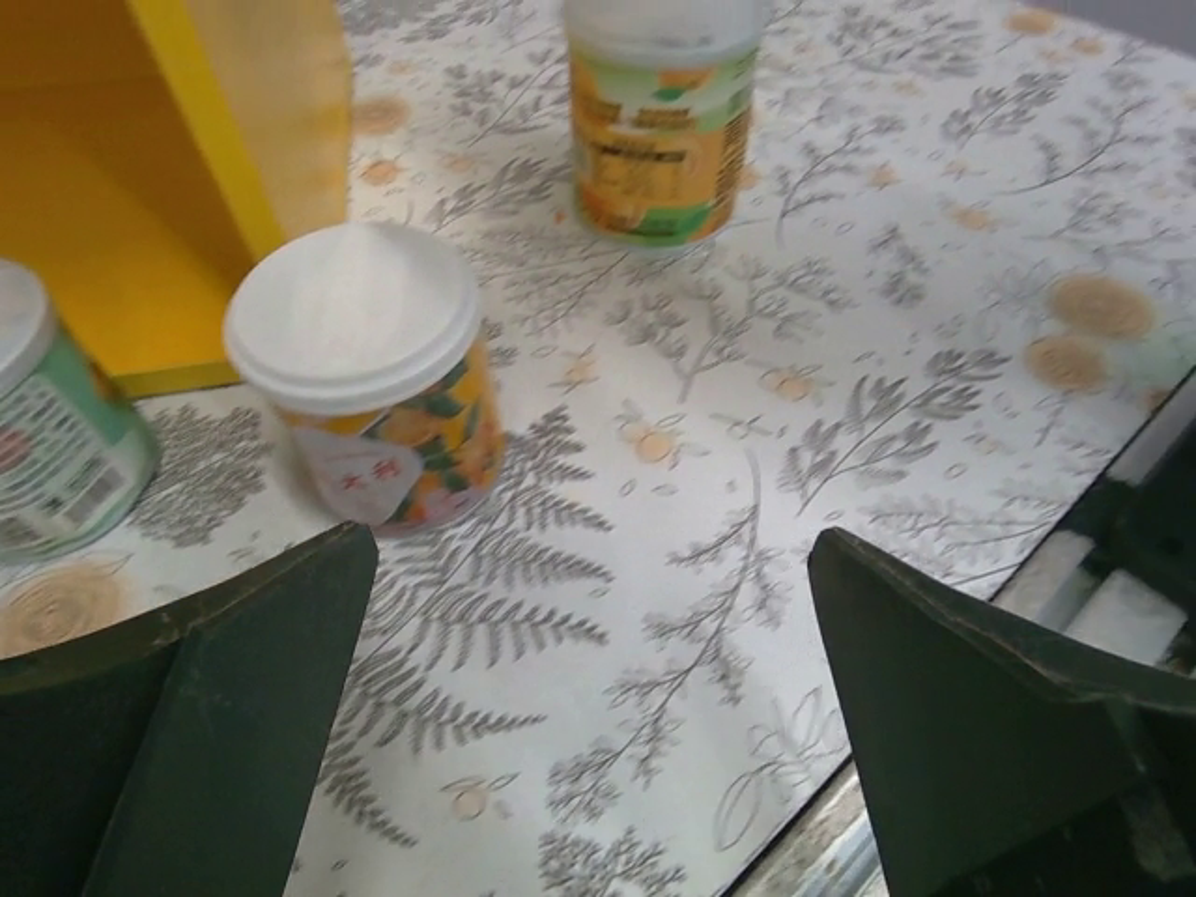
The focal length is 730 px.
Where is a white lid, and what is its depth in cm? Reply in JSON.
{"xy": [355, 316], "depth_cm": 18.4}
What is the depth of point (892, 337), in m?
0.280
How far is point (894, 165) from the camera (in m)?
0.349
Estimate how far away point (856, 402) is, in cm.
26.1
